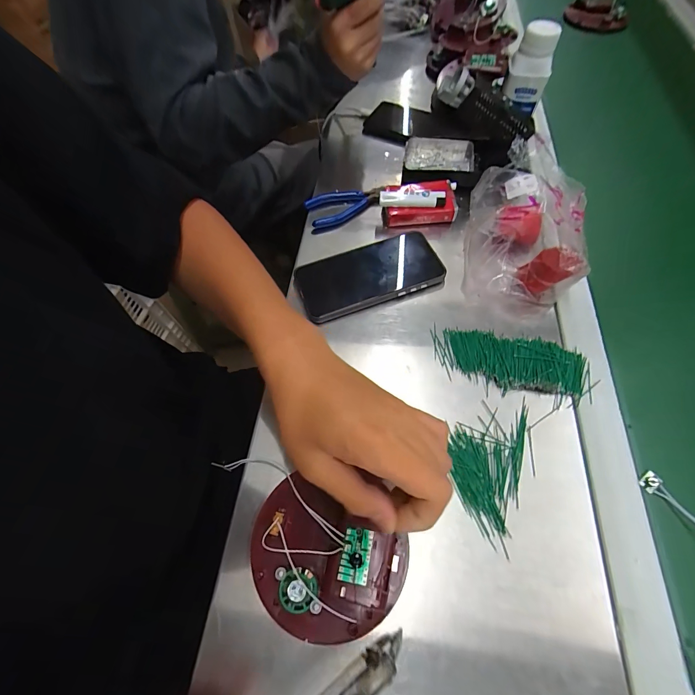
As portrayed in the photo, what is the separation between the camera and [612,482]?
0.962ft

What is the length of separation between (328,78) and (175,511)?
0.573 meters

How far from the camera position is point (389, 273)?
0.388 metres

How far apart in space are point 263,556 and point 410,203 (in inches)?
15.76

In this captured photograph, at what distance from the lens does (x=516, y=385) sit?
32.9 cm

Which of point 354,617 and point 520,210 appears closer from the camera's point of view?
point 354,617

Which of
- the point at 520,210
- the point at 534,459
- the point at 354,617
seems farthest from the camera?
the point at 520,210

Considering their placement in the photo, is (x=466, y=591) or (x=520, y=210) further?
(x=520, y=210)

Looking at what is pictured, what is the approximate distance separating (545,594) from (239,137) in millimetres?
626

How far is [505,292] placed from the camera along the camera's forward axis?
38.2 cm

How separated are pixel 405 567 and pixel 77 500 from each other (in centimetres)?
29.1

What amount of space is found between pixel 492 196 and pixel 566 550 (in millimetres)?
379

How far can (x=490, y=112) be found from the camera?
0.392 metres

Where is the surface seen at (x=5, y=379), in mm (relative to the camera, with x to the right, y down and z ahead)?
(-289, 27, 288)

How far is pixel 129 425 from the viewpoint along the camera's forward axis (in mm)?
326

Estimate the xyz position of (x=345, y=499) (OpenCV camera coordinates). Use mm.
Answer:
(-2, 99, 221)

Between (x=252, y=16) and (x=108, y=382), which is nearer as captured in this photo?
(x=108, y=382)

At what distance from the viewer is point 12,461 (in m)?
0.289

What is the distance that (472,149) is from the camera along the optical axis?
477mm

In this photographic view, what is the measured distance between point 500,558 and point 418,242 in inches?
13.04

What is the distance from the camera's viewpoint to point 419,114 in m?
0.553

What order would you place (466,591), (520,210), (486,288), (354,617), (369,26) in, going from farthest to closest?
(369,26) → (486,288) → (520,210) → (466,591) → (354,617)

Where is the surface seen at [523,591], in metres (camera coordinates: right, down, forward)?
(0.132, 0.184, 0.256)
